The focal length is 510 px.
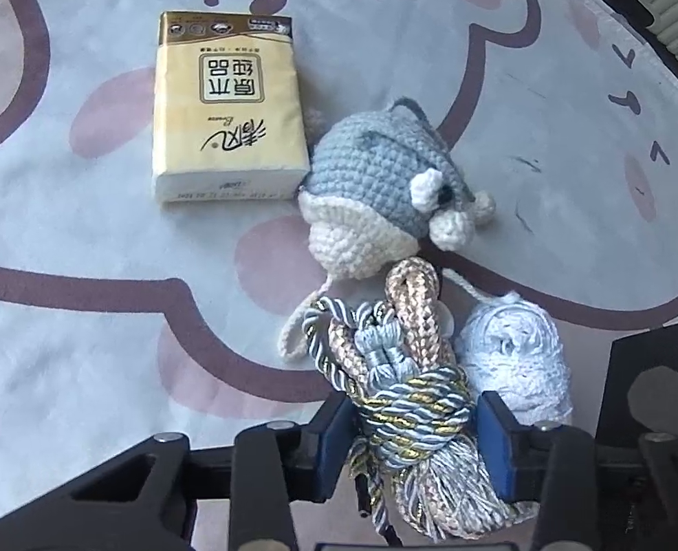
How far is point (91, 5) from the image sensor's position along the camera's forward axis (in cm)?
18.9

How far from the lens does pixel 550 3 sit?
30.9 centimetres

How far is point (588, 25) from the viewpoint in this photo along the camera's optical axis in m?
0.32

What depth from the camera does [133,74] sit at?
0.19 m

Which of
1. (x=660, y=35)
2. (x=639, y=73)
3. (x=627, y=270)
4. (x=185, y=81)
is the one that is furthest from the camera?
(x=660, y=35)

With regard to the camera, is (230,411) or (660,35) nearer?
(230,411)

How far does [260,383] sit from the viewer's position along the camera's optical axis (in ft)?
0.57

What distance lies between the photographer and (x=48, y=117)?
0.558 feet

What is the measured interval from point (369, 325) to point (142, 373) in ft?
0.26

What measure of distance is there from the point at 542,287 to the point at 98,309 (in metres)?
0.19

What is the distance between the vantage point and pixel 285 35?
188 mm

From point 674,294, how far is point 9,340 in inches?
13.87

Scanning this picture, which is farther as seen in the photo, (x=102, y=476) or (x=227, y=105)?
(x=227, y=105)

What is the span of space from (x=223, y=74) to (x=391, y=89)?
3.59 inches

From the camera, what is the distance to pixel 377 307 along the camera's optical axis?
16.4 cm

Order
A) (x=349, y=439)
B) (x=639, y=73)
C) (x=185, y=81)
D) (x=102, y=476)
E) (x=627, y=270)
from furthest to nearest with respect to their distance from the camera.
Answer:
(x=639, y=73) → (x=627, y=270) → (x=185, y=81) → (x=349, y=439) → (x=102, y=476)

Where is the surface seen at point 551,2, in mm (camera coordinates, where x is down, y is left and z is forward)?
(-200, -146, 309)

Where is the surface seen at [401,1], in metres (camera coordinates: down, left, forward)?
(-0.152, -0.030, 0.255)

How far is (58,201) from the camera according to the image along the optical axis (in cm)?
16.5

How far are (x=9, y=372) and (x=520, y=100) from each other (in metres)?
0.28

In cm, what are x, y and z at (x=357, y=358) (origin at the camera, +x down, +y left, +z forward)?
(2.5, -0.6, 15.6)

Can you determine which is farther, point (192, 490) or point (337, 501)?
point (337, 501)

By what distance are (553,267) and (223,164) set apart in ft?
0.54
